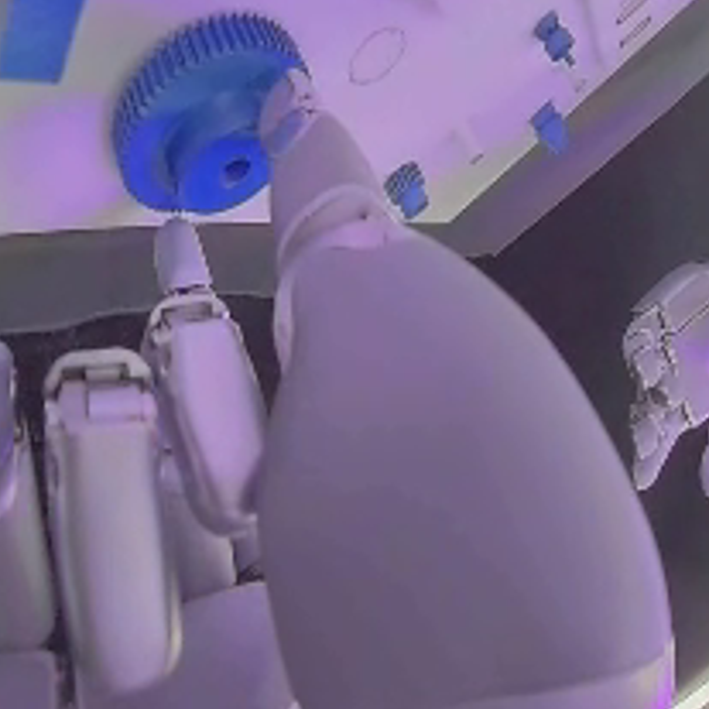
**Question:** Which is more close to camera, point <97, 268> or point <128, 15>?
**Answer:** point <128, 15>

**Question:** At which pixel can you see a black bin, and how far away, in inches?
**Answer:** not in this picture

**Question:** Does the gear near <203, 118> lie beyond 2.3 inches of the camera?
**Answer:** yes

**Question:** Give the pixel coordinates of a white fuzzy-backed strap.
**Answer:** not in this picture

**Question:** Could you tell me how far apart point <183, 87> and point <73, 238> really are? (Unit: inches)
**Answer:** 3.4 inches

